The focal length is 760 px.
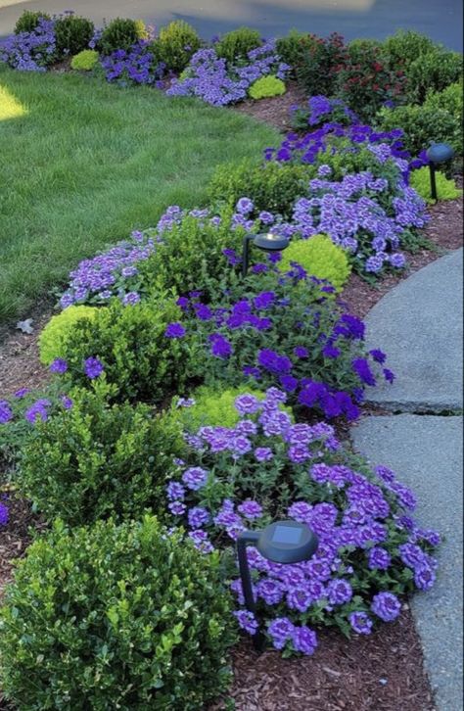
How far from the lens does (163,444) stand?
2.74 metres

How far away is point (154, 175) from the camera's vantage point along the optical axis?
5.87 metres

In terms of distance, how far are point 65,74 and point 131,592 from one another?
7394 millimetres

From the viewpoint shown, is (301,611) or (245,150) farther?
(245,150)

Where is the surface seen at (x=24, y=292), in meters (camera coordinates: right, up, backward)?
(-1.20, 0.37, -4.43)

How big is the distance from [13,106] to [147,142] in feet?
5.78

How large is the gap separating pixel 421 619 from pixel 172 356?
1625mm

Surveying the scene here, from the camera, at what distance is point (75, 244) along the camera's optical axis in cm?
486

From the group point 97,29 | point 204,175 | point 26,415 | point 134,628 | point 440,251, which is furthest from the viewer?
point 97,29

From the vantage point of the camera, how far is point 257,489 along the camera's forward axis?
2.78m

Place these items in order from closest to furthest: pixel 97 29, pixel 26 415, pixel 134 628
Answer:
pixel 134 628 → pixel 26 415 → pixel 97 29

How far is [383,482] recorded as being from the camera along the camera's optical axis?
8.79 ft

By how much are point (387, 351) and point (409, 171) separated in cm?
217

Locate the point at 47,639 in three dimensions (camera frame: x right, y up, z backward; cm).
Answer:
(-49, -75, -203)

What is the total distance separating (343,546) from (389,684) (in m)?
0.43

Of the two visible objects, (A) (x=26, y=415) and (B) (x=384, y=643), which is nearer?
(B) (x=384, y=643)

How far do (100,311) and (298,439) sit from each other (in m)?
1.32

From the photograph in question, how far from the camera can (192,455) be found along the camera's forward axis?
9.48ft

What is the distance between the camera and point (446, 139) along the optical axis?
216 inches

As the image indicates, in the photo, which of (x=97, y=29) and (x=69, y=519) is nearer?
(x=69, y=519)

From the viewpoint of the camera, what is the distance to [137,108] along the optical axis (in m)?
7.32

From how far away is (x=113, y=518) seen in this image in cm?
247

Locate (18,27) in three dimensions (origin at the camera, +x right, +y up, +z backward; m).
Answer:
(-2.50, 3.83, -8.94)
